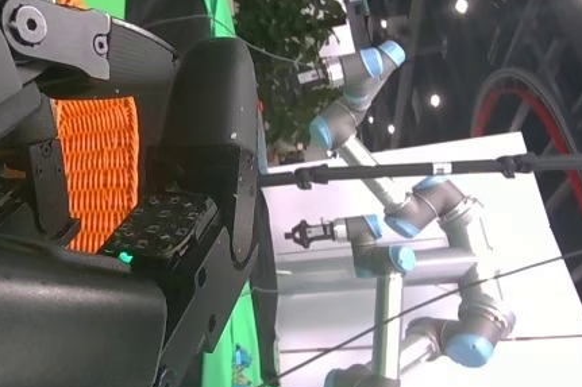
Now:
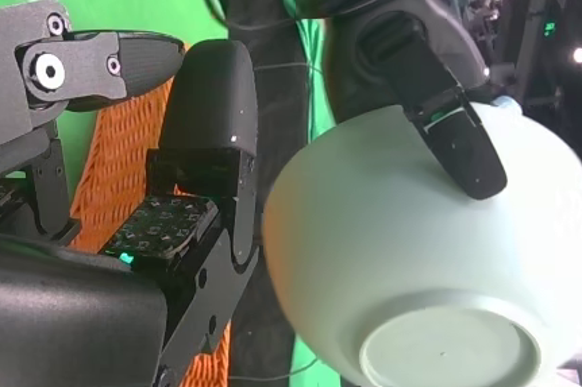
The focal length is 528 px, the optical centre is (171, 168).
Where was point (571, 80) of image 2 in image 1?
[455, 29]
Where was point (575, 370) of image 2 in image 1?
[456, 283]
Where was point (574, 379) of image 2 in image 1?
[455, 292]
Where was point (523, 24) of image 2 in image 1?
out of view
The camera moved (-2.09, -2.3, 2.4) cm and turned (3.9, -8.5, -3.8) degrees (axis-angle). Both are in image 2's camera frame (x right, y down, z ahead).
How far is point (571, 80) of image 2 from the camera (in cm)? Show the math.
Match in image 1: (455, 29)
Lens distortion: too large to triangulate
Estimated depth ≈ 488.9 cm
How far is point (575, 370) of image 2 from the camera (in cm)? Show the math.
Match in image 1: (456, 283)
Lens distortion: too large to triangulate
Estimated depth ≈ 144.1 cm
